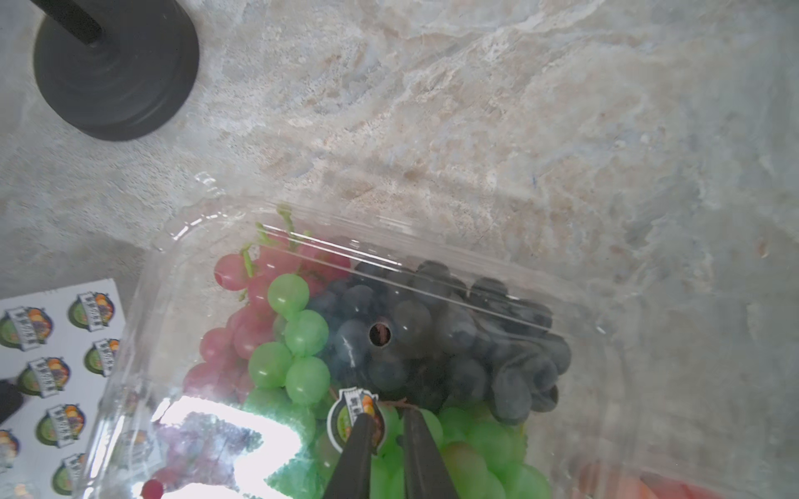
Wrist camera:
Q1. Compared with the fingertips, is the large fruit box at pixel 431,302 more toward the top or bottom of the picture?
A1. Top.

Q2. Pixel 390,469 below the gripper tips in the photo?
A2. Yes.

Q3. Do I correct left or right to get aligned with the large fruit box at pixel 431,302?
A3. Right.

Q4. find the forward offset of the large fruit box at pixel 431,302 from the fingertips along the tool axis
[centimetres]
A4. 4.4 cm.

